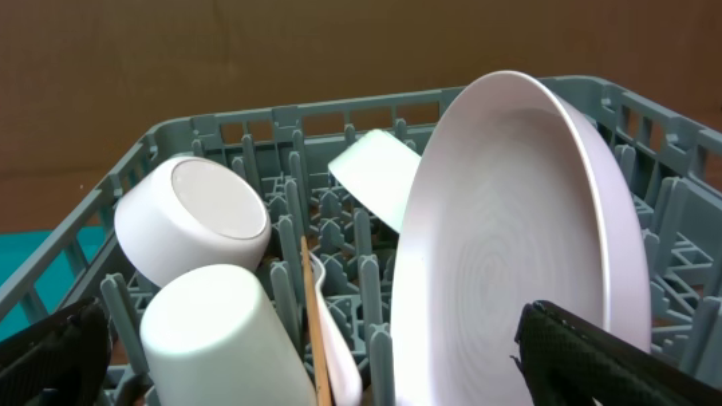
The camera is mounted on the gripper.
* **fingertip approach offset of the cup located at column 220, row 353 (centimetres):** 5.4
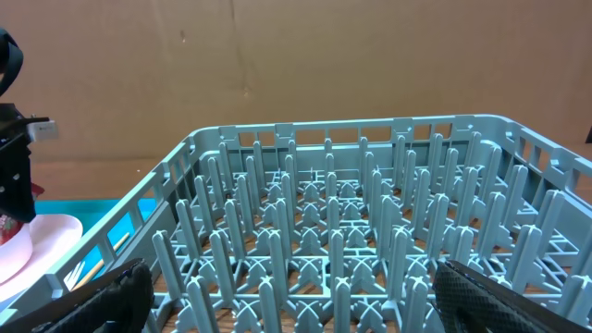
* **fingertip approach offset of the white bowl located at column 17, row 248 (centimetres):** 20.0
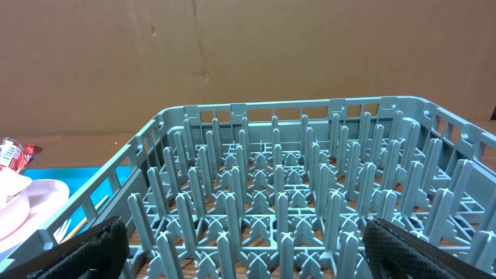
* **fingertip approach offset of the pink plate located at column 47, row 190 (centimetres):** 25.8
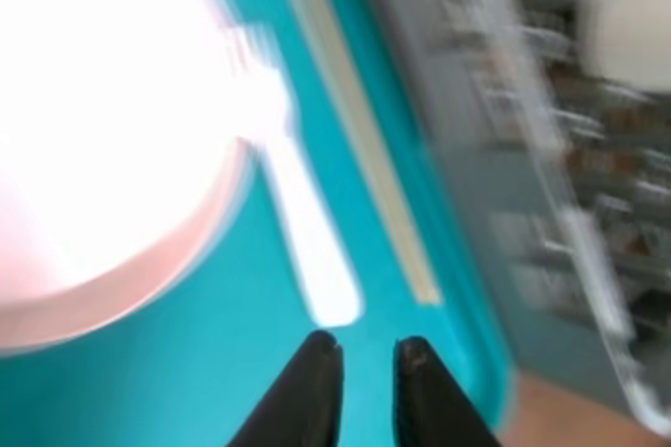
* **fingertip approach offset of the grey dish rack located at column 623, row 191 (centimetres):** 26.0
